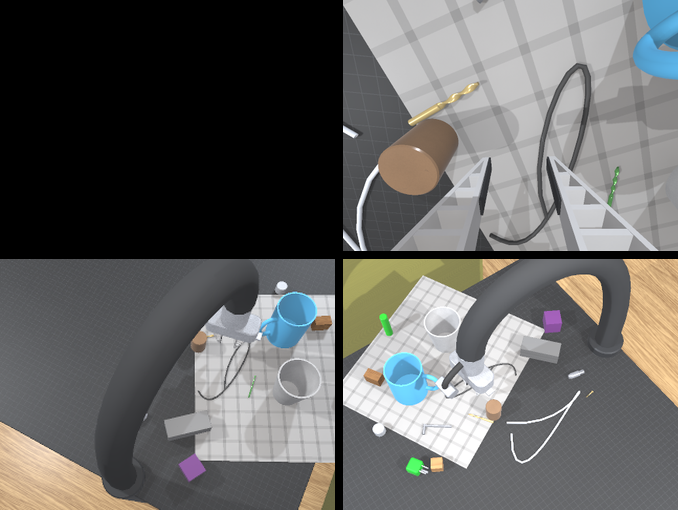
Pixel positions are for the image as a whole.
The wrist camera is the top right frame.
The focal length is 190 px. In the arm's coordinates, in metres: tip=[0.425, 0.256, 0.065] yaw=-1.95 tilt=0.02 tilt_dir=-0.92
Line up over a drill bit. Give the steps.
Drill bit: at (442, 104)
Where the gripper would land: (517, 131)
Error right in the image ~ -0.054 m
Error up in the image ~ 0.025 m
Image right, in the arm's axes = (cos(yaw), sin(yaw)) = (cos(-1.95), sin(-1.95)) = (-0.370, -0.929)
Image up, in the arm's axes = (-sin(yaw), cos(yaw)) = (0.929, -0.370)
Move = error right * image right + error up * image up = -0.054 * (-0.370, -0.929) + 0.025 * (0.929, -0.370) = (0.043, 0.041) m
Target = tip + move = (0.425, 0.256) + (0.043, 0.041) = (0.468, 0.297) m
Distance to move = sqrt(0.043**2 + 0.041**2) = 0.059 m
Already lined up (within 0.02 m)? 0.059 >= 0.02, so no
